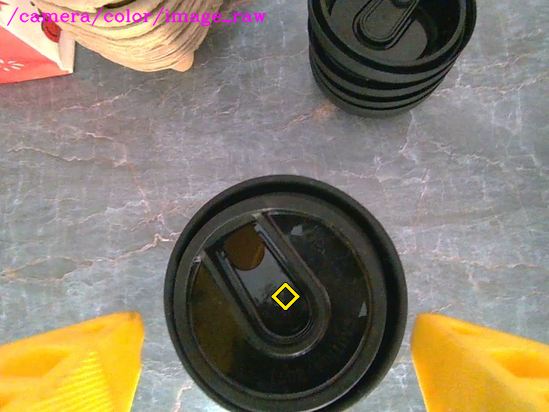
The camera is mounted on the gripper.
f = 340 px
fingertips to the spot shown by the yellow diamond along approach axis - 21 mm
